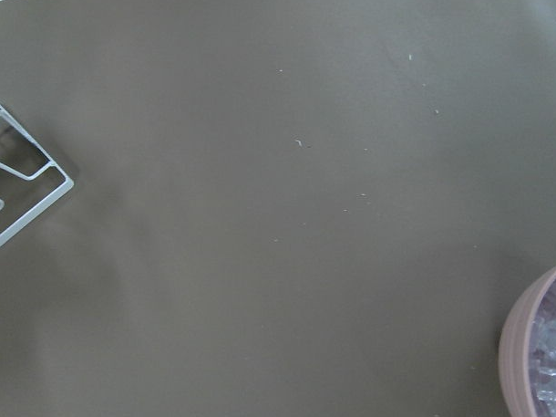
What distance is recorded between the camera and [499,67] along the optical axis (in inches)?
18.95

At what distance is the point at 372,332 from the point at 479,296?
112mm

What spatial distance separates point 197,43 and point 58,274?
282 millimetres

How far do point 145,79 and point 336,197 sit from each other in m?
0.241

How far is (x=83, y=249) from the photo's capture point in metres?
0.403

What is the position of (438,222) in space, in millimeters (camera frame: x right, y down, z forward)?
(162, 14, 427)

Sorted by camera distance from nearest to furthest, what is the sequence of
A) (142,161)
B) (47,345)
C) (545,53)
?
(47,345) < (142,161) < (545,53)

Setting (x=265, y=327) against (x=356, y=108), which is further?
(x=356, y=108)

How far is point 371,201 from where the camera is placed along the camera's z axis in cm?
43.0

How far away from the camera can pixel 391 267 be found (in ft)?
1.352

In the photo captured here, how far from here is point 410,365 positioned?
38.8 cm

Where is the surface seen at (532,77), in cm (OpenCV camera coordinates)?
(28.9, -14.9, 47.9)

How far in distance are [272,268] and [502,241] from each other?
0.764 feet

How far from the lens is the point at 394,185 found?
1.429 feet

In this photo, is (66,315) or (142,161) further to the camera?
(142,161)

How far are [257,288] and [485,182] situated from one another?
0.260 meters

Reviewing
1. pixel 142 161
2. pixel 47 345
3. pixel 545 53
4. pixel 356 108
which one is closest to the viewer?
pixel 47 345

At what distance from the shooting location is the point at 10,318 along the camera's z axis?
1.255 ft

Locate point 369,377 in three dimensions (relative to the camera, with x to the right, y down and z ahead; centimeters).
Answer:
(8.3, 15.3, 38.3)

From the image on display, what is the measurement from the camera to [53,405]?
36.5 centimetres

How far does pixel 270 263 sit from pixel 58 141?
249 millimetres

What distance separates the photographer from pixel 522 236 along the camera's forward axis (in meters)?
0.427

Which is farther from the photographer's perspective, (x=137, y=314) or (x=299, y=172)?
(x=299, y=172)
